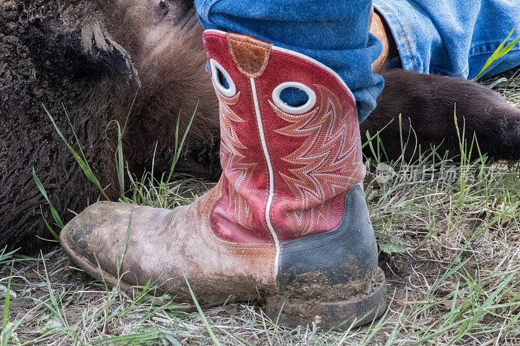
[request] How far off is the cowboy boot seen at (257, 201) from whoever took this picture? In metres, please.
[reply] 0.701 m
[request] How far off is the green grass blade seen at (78, 158) from whoever took this picture? In metres, please.
[reply] 0.807 m
[request] How far off is the boot sole seen at (277, 304) from whoever took this picture? In metres, please.
[reply] 0.721 m
[request] How far off is the red boot shaft seen at (281, 141) from whoever took this picture? In metres, please.
[reply] 0.674 m
[request] How far off is the boot pull strap seen at (249, 54) from whoever took this picture? In metres, please.
[reply] 0.632 m
[request] How far off is the spot at (13, 41) from whoever took this picture? In metres, please.
[reply] 0.775 m
[request] Report the depth difference of the spot at (89, 148) with respect to the spot at (325, 82). In metres, please.
[reply] 0.203 m
